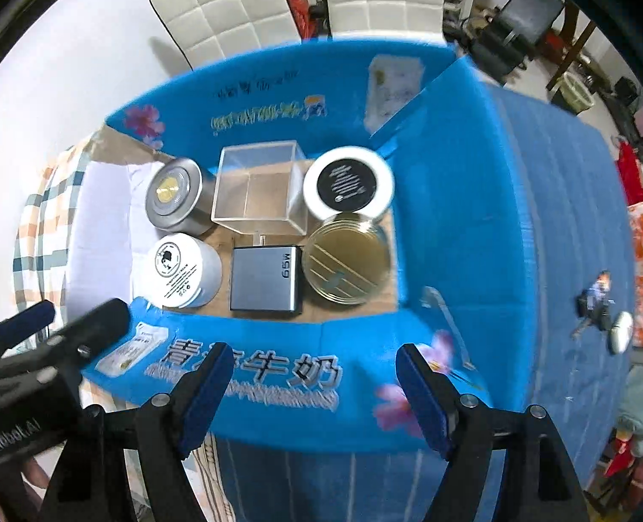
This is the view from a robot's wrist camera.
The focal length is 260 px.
(1) Is the gap between the camera and the blue cardboard box near (465, 243) smaller than 0.31 metres?
Solution: Yes.
(2) I need to know which of the point at (459, 170) and the point at (261, 434) is farther from the camera.
Solution: point at (459, 170)
(3) Point to a white cream jar, then give the depth in metres.
Solution: (175, 270), 0.181 metres
(4) More than 0.08 metres between the camera and the point at (323, 457)?
Solution: Yes.
(5) The gold tin near (344, 258) — depth, in metres? Digits only.
Solution: 0.157
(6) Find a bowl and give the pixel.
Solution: Not visible.
